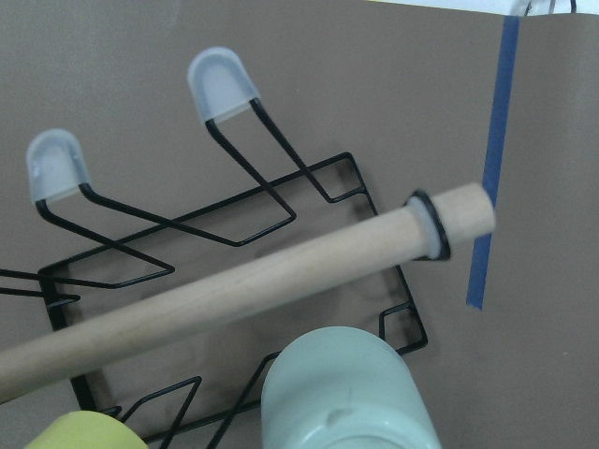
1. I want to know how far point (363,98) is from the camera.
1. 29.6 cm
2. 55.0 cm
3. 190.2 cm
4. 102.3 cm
1
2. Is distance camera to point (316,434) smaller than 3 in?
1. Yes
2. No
2
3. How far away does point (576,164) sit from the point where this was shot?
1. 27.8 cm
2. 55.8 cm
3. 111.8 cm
1
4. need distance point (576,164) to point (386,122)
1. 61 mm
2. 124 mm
2
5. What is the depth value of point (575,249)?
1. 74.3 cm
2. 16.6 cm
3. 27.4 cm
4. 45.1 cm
3
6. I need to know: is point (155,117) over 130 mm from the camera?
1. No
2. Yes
2
